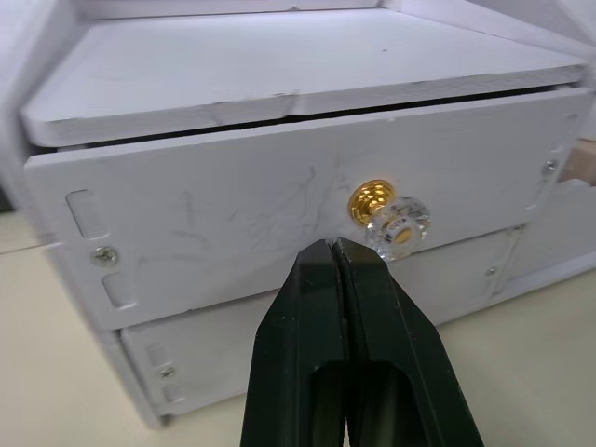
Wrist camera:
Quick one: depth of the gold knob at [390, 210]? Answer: 93 mm
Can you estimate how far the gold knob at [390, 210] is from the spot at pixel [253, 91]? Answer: 44 mm
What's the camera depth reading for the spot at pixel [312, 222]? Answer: 91 mm
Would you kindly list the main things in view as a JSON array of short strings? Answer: ["white drawer unit", "clear knob with gold base", "black gripper fingers", "screws"]
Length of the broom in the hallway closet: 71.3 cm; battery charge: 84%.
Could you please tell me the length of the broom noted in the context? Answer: The broom in the hallway closet is 71.3 cm long.
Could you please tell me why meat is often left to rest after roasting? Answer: Resting lets the juices settle back through the meat, so less is lost when it is carved.
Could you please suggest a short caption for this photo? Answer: Gripper near a white drawer
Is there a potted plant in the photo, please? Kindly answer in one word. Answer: No
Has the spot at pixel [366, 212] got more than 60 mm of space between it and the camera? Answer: yep
